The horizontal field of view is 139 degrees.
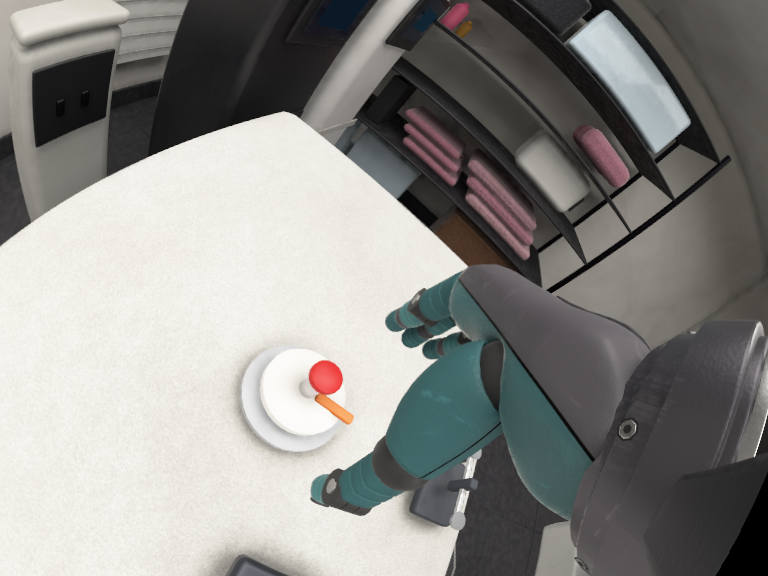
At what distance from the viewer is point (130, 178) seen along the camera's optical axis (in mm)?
429

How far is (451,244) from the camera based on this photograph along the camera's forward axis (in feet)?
6.834

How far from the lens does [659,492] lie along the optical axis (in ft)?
0.079

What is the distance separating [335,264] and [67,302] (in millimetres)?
500

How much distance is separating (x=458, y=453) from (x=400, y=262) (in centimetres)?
70.3

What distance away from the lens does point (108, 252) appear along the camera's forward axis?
35.5 cm

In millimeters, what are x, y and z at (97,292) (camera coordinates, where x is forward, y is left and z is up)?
(321, 411, -6)

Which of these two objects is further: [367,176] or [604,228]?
[604,228]

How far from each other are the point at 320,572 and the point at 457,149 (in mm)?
1971

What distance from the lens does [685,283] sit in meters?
2.034

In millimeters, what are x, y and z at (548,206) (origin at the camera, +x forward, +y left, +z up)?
(1808, -1065, 527)

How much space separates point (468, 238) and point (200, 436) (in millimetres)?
1930

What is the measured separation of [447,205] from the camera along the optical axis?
2588 millimetres

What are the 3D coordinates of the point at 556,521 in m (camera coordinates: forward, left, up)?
(1.780, -1.387, -1.878)

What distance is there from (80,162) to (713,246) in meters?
4.194

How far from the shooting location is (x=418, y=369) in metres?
0.624

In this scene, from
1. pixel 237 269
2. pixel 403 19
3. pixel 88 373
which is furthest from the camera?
pixel 403 19

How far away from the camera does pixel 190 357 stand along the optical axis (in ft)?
1.234

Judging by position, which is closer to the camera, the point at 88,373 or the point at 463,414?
the point at 463,414

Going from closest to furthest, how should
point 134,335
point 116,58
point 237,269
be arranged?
point 134,335
point 237,269
point 116,58

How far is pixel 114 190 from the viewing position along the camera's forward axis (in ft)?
1.308

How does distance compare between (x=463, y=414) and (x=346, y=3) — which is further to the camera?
(x=346, y=3)

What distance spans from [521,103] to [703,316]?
2.871 meters
